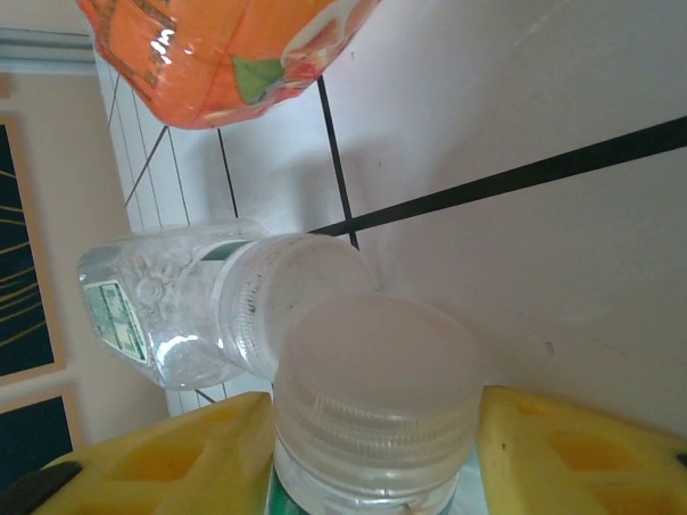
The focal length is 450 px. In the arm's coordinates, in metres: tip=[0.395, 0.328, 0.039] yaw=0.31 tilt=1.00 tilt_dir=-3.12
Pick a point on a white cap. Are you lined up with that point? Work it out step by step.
White cap: pixel (378, 387)
Spot straight below the gripper: (373, 412)
Offset right in the image ≈ 0.010 m
Offset up in the image ≈ 0.012 m
Image right, in the arm's axes = (cos(yaw), sin(yaw)) = (cos(0.31), sin(0.31)) = (0.952, 0.305)
Image up, in the arm's axes = (-sin(yaw), cos(yaw)) = (-0.305, 0.952)
Move = offset right * image right + offset up * image up = 0.010 * (0.952, 0.305) + 0.012 * (-0.305, 0.952) = (0.006, 0.014) m
Target = tip + move = (0.395, 0.328) + (0.006, 0.014) = (0.401, 0.342) m
Distance to move = sqrt(0.006^2 + 0.014^2) = 0.015 m
Lined up (within 0.02 m)? 0.015 < 0.02, so yes
